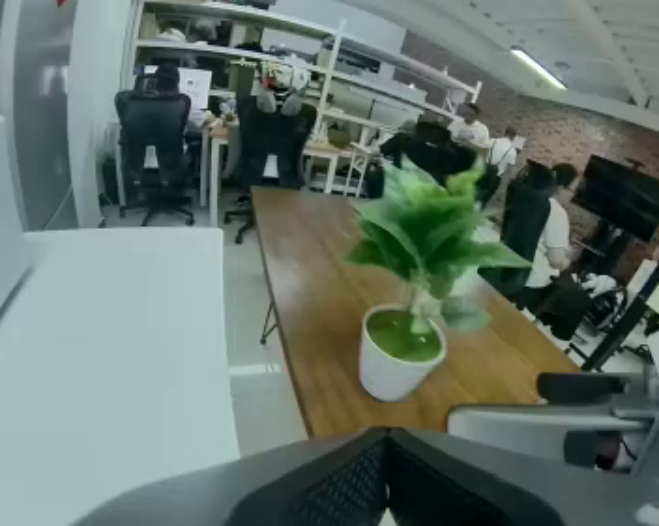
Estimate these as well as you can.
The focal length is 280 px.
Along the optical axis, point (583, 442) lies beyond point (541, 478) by 4 centimetres.
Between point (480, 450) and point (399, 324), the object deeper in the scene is point (399, 324).
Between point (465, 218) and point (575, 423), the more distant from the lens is point (465, 218).
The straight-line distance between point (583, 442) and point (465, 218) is 19 centimetres.
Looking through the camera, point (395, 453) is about 9 centimetres away.
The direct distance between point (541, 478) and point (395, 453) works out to 5 centimetres.
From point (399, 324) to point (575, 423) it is 26 centimetres.
